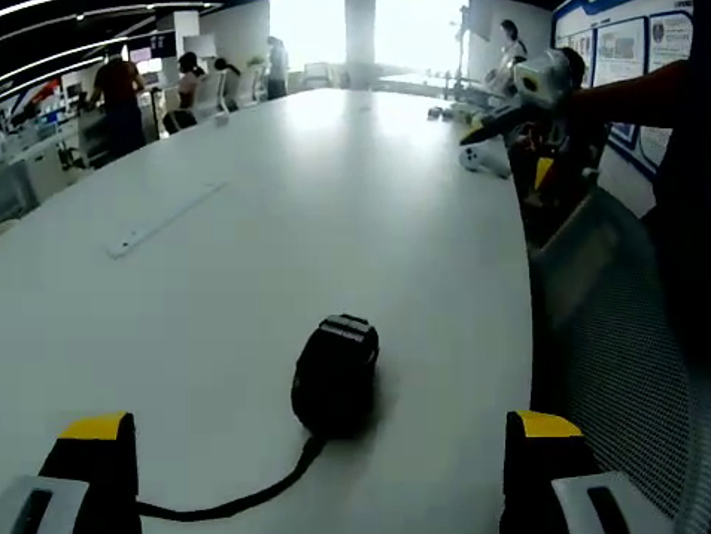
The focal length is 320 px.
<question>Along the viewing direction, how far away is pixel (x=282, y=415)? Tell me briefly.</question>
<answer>24.3cm.</answer>
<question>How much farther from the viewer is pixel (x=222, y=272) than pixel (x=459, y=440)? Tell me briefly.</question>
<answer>By about 15.7cm.</answer>
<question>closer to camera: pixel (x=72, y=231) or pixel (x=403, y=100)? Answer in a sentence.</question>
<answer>Pretty sure it's pixel (x=72, y=231).</answer>
